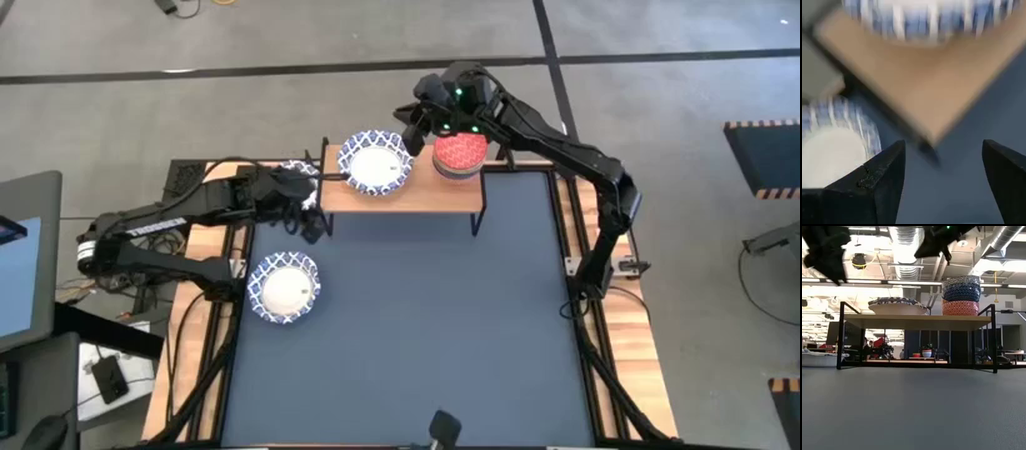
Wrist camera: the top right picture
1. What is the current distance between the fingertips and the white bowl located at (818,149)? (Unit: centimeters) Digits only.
31.9
